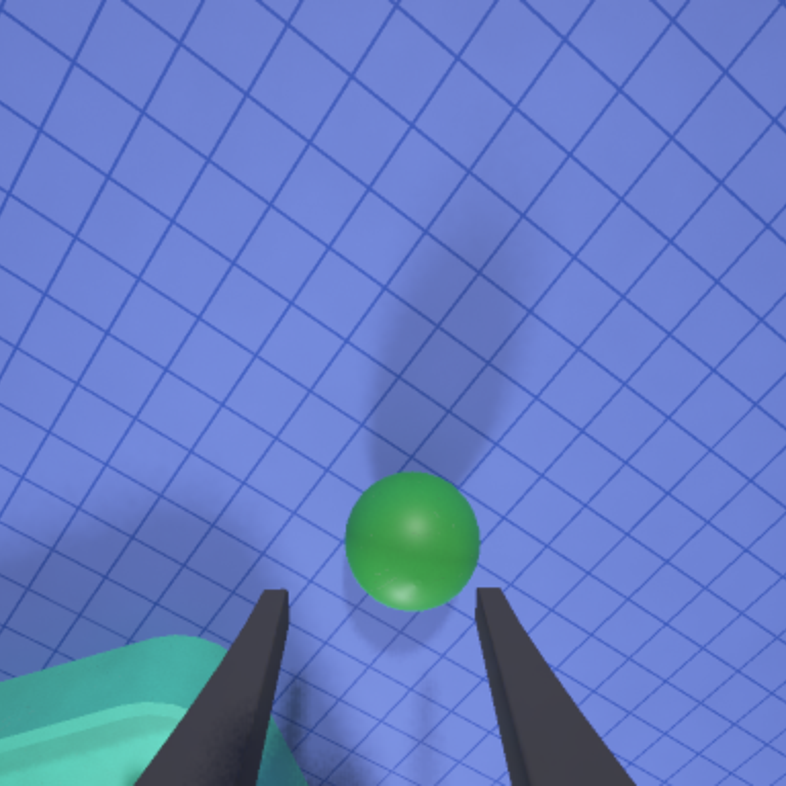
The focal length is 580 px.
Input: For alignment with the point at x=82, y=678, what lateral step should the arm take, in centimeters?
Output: Left: 10.2 cm
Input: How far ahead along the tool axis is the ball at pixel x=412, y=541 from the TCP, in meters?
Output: About 0.026 m
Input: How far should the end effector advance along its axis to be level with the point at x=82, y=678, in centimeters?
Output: About 5.2 cm
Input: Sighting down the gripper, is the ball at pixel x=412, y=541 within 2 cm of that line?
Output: Yes
